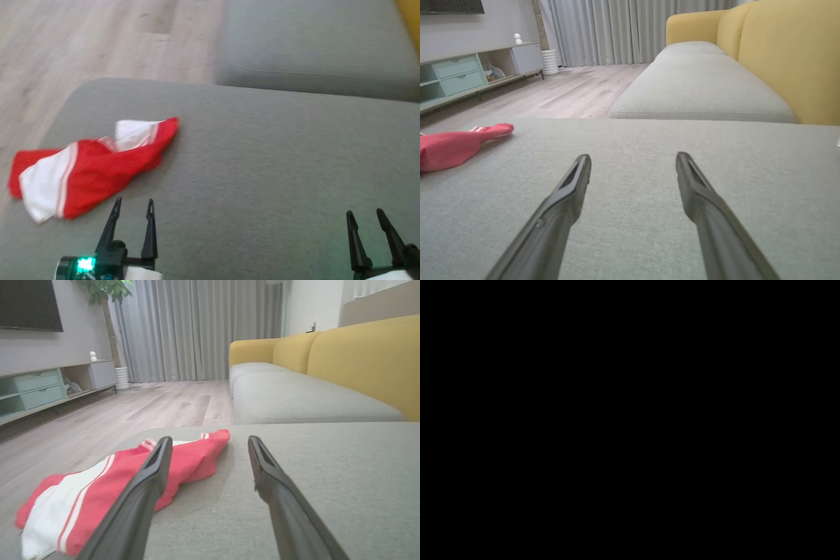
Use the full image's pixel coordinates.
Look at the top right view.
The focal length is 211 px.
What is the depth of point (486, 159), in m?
0.361
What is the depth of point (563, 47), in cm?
376.8
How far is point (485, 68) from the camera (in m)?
2.358
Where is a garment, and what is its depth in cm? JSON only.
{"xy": [421, 154], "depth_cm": 31.0}
